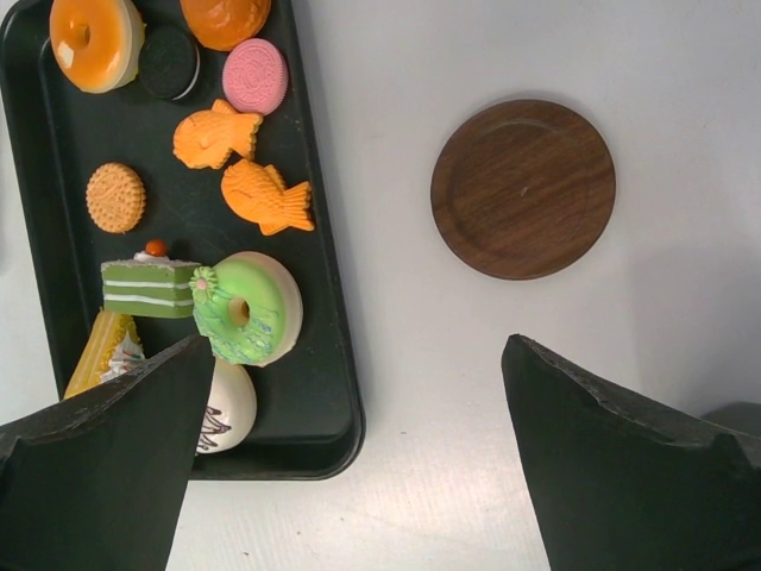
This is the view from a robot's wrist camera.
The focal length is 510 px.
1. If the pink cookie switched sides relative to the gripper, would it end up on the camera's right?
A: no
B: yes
B
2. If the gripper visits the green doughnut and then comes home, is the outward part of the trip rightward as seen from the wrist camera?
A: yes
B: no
B
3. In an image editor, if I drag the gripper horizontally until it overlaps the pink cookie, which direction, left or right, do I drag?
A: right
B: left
B
